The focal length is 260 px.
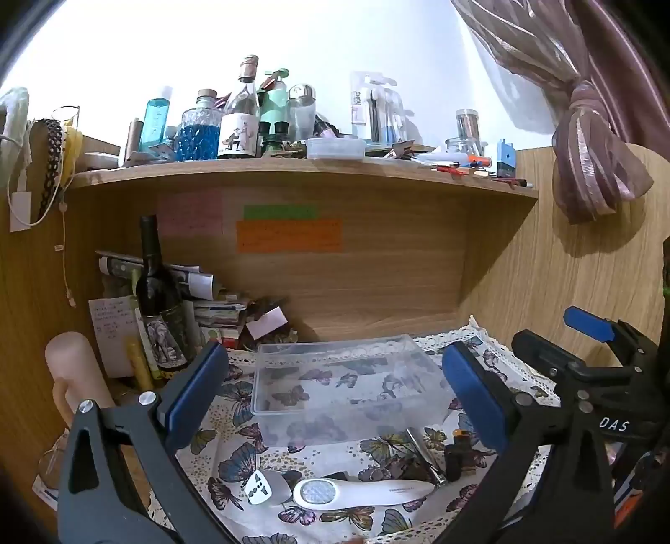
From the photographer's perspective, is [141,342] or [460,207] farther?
[460,207]

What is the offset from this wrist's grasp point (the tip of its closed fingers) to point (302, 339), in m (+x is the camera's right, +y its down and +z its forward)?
(-0.072, 0.119, 0.424)

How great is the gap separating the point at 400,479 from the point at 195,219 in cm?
53.9

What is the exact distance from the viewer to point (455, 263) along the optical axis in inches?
23.28

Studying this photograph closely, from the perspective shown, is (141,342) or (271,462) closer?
(271,462)

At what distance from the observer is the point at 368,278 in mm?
556

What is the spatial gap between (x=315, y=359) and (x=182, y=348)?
0.246 metres

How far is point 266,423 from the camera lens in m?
0.253

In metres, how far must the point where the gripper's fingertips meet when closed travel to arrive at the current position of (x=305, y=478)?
0.231

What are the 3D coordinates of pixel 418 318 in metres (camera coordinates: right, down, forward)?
(0.207, 0.119, 0.608)

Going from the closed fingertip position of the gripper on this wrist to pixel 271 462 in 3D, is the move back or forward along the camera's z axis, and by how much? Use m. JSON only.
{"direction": "forward", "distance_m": 0.112}

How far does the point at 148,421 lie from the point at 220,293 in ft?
1.460

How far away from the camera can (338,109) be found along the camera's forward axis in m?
0.467

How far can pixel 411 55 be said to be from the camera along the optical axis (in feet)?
1.492

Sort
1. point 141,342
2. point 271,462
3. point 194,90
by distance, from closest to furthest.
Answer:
1. point 271,462
2. point 141,342
3. point 194,90

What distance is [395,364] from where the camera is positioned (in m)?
0.460

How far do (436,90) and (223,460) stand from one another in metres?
0.831

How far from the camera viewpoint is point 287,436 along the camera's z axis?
26.4cm

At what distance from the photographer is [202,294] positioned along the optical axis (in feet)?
1.248

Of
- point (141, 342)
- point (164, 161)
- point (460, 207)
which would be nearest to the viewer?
point (164, 161)

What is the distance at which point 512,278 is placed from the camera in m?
0.432

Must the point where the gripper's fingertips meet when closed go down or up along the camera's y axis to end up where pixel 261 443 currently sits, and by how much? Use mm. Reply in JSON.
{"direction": "down", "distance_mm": 192}

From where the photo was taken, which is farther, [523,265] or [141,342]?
[523,265]

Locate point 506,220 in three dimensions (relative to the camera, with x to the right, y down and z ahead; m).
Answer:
(0.354, -0.103, 0.440)

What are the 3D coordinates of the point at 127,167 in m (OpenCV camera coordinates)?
(-0.269, -0.133, 0.230)

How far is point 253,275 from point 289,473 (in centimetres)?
37.4

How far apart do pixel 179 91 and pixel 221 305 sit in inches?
18.60
